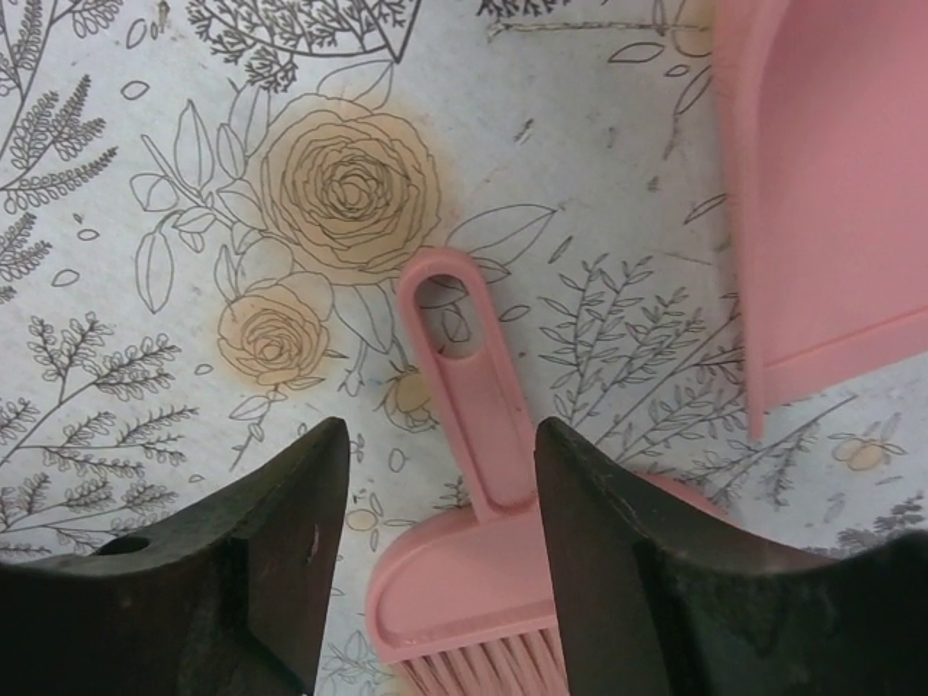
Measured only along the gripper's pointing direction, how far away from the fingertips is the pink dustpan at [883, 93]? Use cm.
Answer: about 4.2 centimeters
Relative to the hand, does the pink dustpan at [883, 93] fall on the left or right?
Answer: right
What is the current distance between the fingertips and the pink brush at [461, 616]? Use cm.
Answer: about 8.6 centimeters
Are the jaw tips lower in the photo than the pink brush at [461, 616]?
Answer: no
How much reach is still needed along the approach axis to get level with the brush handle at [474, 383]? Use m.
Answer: about 0.016 meters
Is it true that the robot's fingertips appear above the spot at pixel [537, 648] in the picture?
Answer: yes
